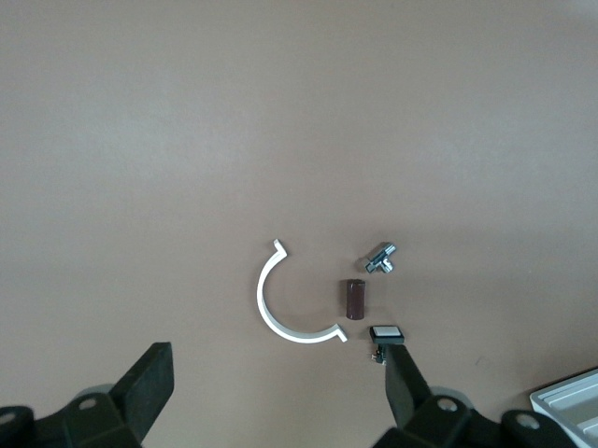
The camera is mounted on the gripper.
distance from the surface at [6, 163] to the surface at [572, 410] = 99.2 cm
camera depth of the surface at [546, 266] = 61.2 cm
estimated depth of the surface at [6, 163] = 54.9 cm
